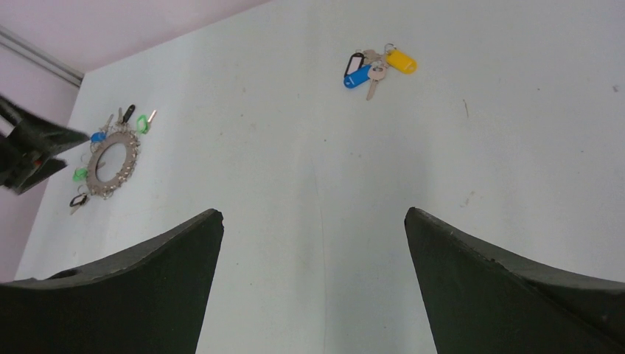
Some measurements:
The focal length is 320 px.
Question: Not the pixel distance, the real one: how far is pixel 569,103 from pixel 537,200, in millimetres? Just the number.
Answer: 115

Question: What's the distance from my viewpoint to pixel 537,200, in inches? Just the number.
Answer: 12.5

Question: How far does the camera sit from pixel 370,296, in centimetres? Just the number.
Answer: 35.3

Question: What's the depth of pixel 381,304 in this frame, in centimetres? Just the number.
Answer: 34.5

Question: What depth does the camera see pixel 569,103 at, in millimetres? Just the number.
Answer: 337

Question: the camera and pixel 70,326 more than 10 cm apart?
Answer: No

